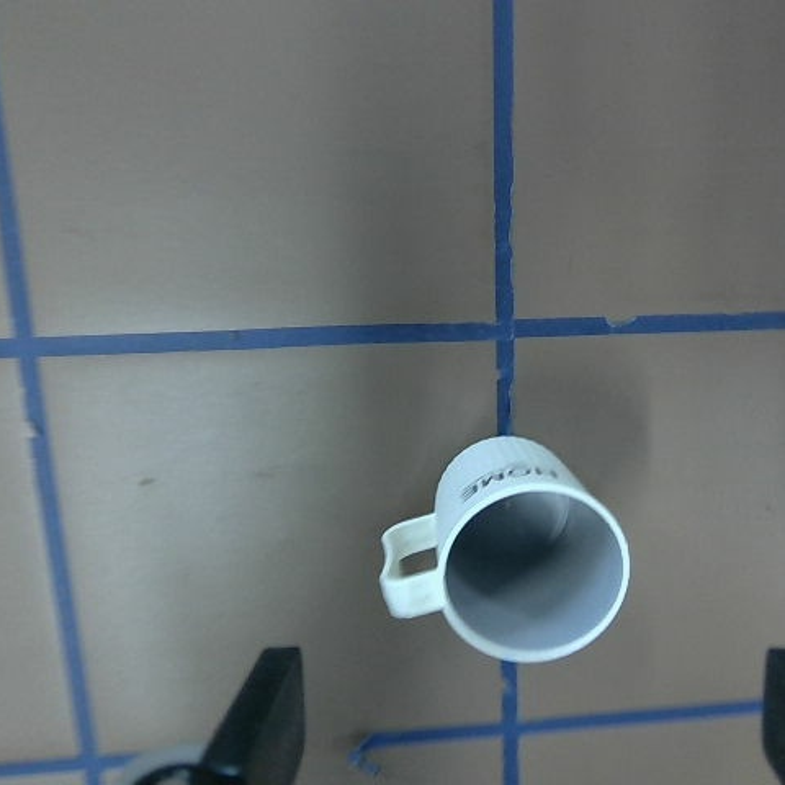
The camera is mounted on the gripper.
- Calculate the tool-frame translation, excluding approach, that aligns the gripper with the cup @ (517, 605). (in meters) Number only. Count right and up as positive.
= [0.010, -0.070]
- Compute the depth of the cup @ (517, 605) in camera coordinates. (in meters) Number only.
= 0.373
